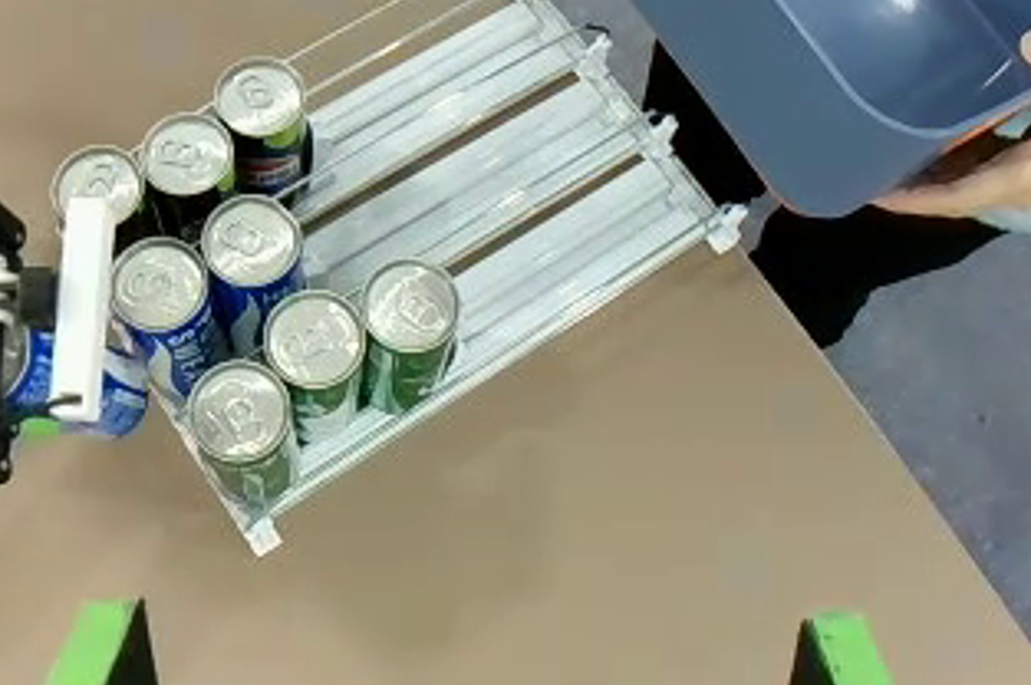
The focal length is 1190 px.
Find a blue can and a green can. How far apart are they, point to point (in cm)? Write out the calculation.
Blue can: pixel (159, 278), depth ≈ 59.5 cm
Green can: pixel (413, 307), depth ≈ 60.4 cm
Difference in the image plane ≈ 13.1 cm
Depth difference = 60.4 − 59.5 = 0.9 cm
Total distance = √(difference in the image plane² + depth difference²) = √(13.1² + 0.9²) = 13.1 cm
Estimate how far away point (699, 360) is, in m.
0.757
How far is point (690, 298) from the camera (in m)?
0.771
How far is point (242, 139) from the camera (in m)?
0.652
